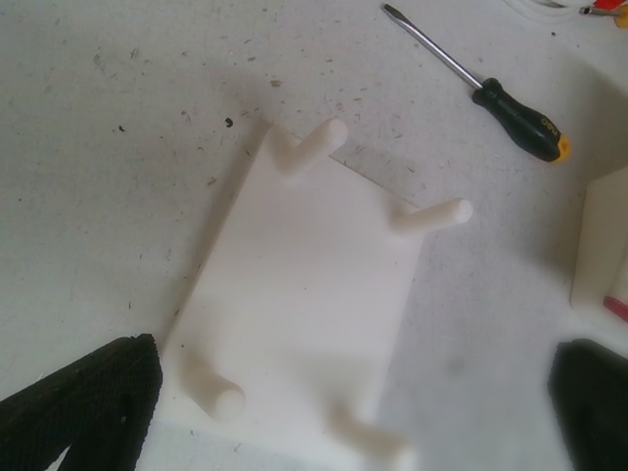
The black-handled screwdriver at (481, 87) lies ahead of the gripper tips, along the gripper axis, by 28.9 cm.
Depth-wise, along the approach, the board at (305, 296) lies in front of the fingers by 12.4 cm.
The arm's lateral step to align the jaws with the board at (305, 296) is 3.1 cm to the left.
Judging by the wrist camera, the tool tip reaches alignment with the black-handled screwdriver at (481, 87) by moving up.
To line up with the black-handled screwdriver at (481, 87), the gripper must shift right.
